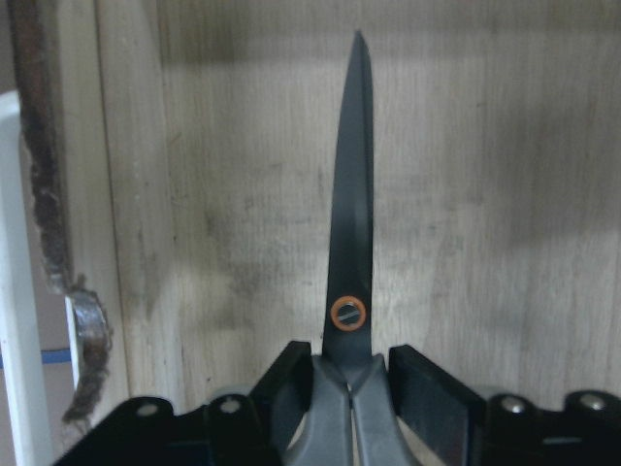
In the real scene, the scissors located at 351,222 and the point at 588,88 are separated by 133 millimetres, point to point.
Taking the point at 107,251 as the reference, the point at 181,214 is farther away by 44 millimetres.
The camera depth at the scissors located at 351,222 is 143 millimetres.
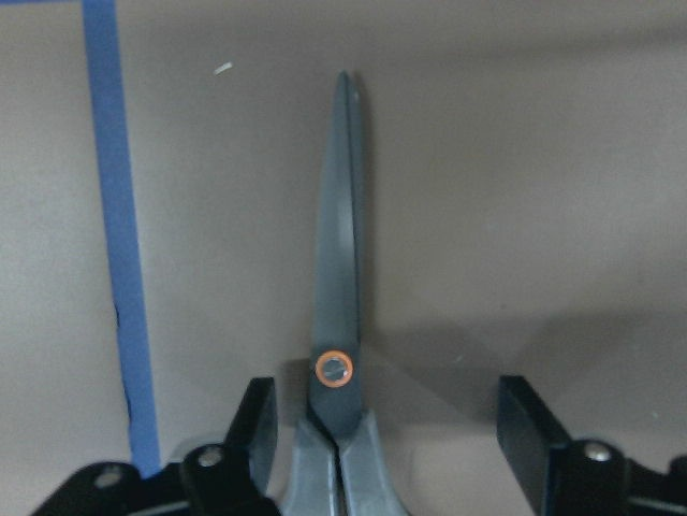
In the real scene, the scissors located at 341,246 and the point at 54,180 are separated by 92 millimetres, point to point.
The camera depth at the scissors located at 341,246 is 144 millimetres.
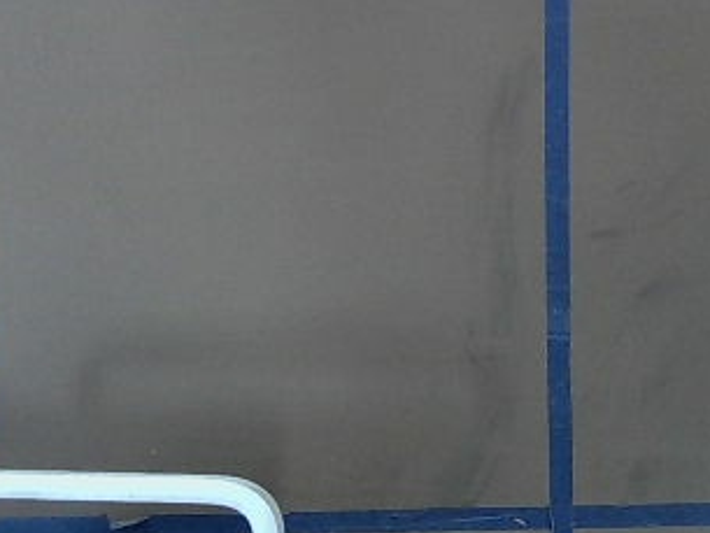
In the real scene, the white handle located at 12,480 and the point at 322,245 are separated by 172 millimetres, point to point.
The camera depth at the white handle located at 12,480 is 324 millimetres.
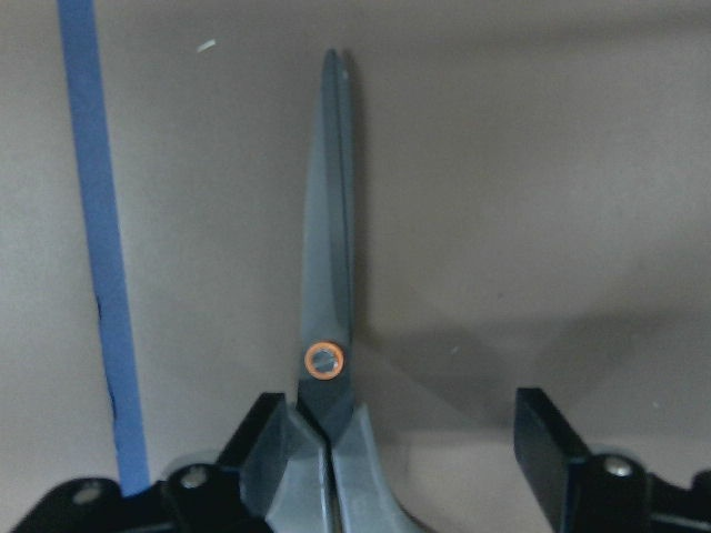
In the real scene, the scissors located at 329,254 and the point at 271,509 are separated by 73 millimetres, point to point.
The camera depth at the point at 271,509 is 143 millimetres.
